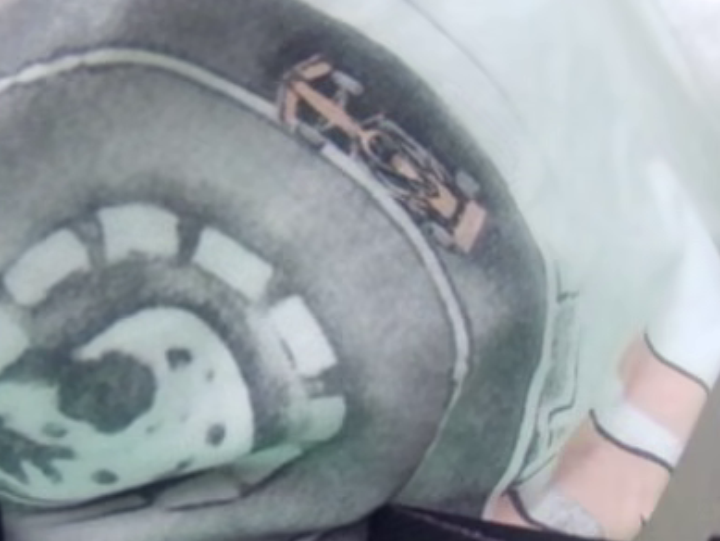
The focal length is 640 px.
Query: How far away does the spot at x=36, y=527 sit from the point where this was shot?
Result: 8.0 cm
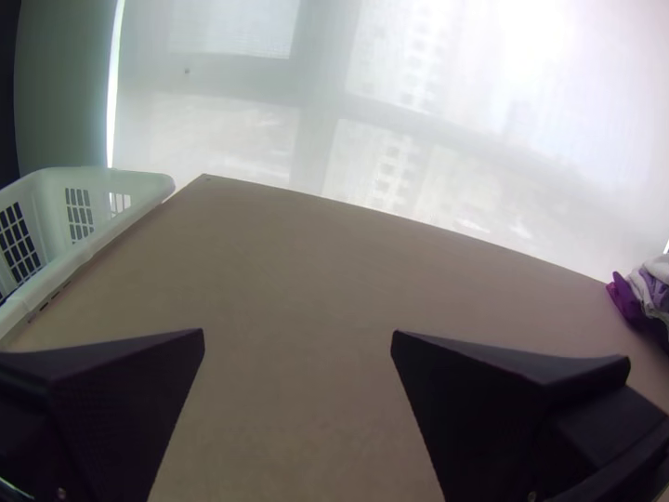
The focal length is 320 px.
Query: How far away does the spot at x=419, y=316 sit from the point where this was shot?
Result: 34.0 cm
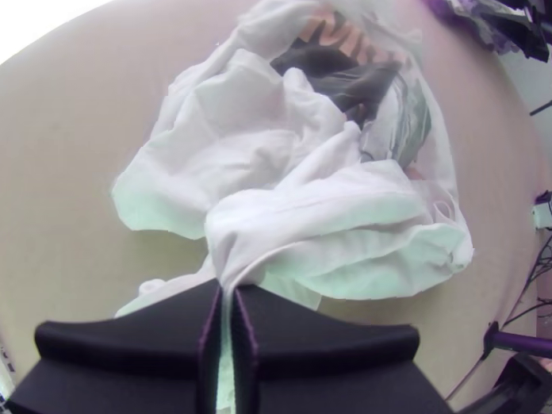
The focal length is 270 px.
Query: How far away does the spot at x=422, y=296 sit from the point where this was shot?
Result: 28.8 cm
